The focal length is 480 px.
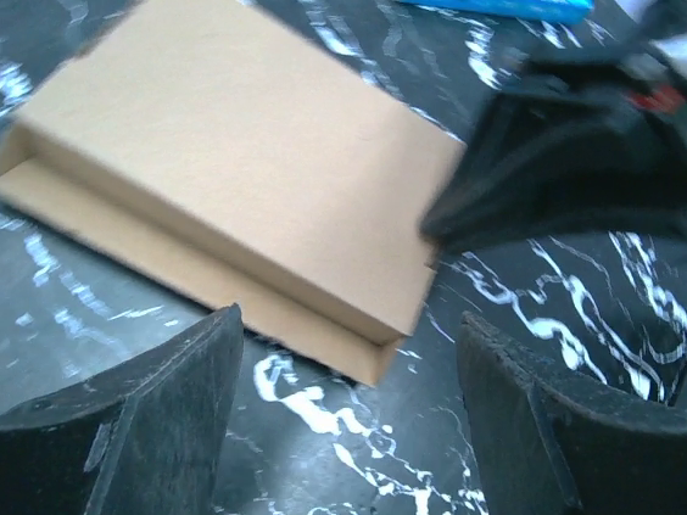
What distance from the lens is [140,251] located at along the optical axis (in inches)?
8.73

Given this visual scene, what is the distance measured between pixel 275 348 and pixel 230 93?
0.131 m

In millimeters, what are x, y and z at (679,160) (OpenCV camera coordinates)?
(117, -34, 163)

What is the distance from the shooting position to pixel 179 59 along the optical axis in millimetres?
238

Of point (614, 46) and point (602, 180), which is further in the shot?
point (602, 180)

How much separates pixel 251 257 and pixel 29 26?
0.173 metres

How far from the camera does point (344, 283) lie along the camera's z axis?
0.750 feet

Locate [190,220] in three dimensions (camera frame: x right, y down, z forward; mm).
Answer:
(-69, -16, 216)

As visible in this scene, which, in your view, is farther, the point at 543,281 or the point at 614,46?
the point at 543,281

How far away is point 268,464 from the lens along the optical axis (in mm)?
219

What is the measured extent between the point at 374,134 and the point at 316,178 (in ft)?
0.161

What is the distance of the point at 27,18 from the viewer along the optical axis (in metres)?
0.251

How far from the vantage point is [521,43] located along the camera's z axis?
0.405m

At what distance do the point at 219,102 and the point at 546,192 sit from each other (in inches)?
6.46

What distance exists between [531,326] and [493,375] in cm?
21.4

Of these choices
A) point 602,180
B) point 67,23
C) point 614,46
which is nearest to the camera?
point 614,46

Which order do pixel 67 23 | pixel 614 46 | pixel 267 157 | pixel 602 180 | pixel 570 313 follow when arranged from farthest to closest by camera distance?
pixel 570 313 > pixel 67 23 > pixel 267 157 > pixel 602 180 > pixel 614 46

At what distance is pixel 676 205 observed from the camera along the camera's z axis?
0.569ft

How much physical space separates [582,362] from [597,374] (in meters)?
0.013

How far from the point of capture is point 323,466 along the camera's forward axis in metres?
0.227

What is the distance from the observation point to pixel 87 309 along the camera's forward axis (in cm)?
21.4

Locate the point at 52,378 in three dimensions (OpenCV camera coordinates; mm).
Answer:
(-122, 51, 200)

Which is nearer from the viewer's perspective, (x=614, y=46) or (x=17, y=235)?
(x=614, y=46)
